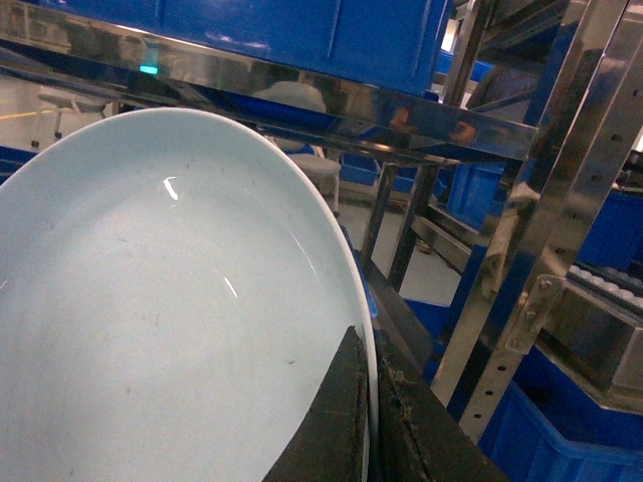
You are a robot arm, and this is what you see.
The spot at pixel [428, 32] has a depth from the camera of 44 cm.
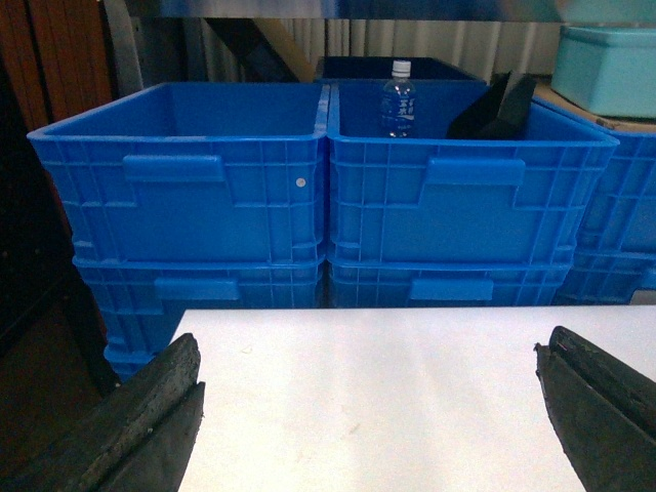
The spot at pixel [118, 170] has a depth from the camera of 44 cm.
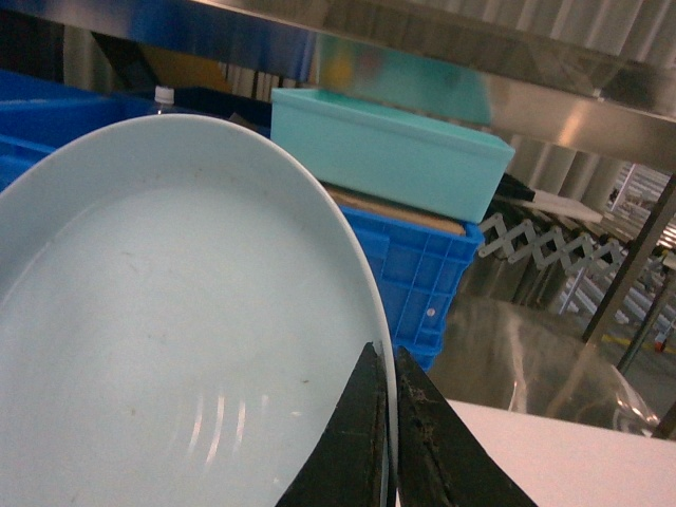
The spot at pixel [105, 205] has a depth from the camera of 15 cm.
